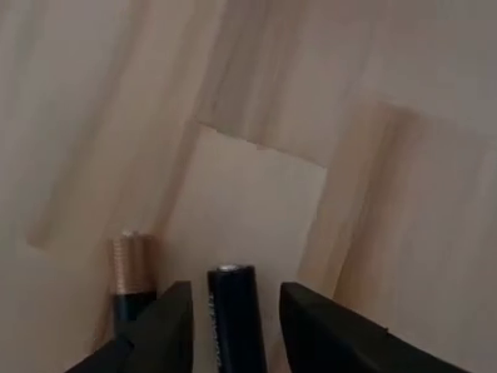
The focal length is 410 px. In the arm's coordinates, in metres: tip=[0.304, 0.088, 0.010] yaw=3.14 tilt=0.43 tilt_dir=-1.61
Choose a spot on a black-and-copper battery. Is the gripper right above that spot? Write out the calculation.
Black-and-copper battery: at (237, 351)
Spot straight below the gripper: (235, 298)
Error right in the picture ≈ 0.000 m
Error up in the picture ≈ -0.014 m
Picture right, in the arm's axes = (cos(yaw), sin(yaw)) = (cos(3.14), sin(3.14)) = (-1.000, 0.002)
Picture up, in the arm's axes = (-sin(yaw), cos(yaw)) = (-0.002, -1.000)
Move = error right * picture right + error up * picture up = 0.000 * (-1.000, 0.002) + (-0.014) * (-0.002, -1.000) = (0.000, 0.014) m
New position = tip + move = (0.304, 0.088) + (0.000, 0.014) = (0.304, 0.102) m
Length of the move = sqrt(0.000^2 + 0.014^2) = 0.014 m
Lined up (within 0.02 m)? 0.014 < 0.02, so yes
